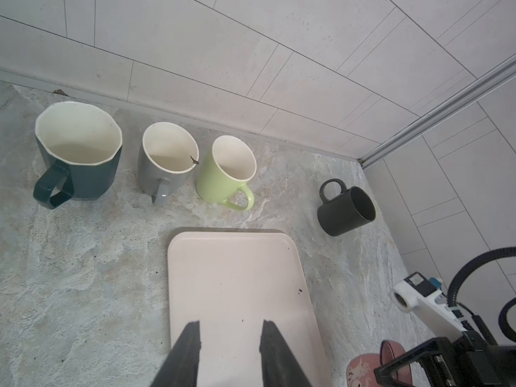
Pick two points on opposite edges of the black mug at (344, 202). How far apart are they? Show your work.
Real size ≈ 12.0 cm
Edges: (317, 214), (366, 194)
Size in the image = √((366 - 317)² + (214 - 194)²) = 53 px
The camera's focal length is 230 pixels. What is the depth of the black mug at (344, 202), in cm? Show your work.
Depth = focal length × real size / size in the image = 230 × 12.0 / 53 = 52.1 cm
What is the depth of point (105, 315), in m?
0.300
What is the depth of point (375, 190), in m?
0.831
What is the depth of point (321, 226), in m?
0.576
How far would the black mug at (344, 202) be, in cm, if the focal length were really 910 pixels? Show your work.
Depth = focal length × real size / size in the image = 910 × 12.0 / 53 = 206.0 cm
